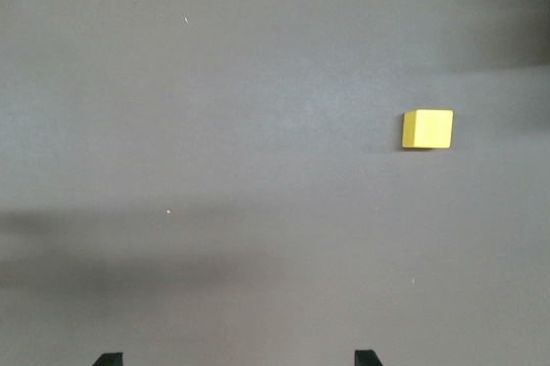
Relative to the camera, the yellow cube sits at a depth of 21 inches.
